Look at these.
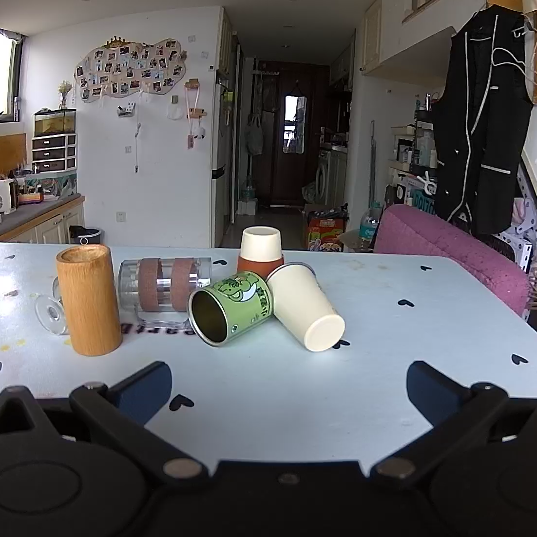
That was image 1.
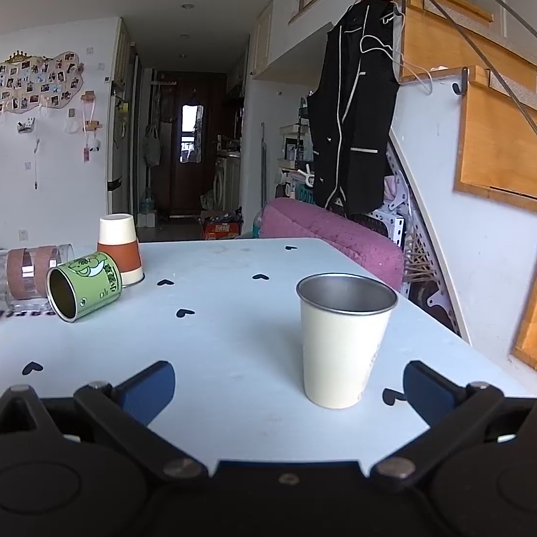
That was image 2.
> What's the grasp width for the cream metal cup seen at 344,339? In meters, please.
0.066
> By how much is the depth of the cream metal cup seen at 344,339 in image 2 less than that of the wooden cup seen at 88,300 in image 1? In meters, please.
0.085
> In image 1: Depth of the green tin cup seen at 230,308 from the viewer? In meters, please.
0.404
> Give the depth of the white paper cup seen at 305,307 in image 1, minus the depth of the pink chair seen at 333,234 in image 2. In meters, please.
-0.470
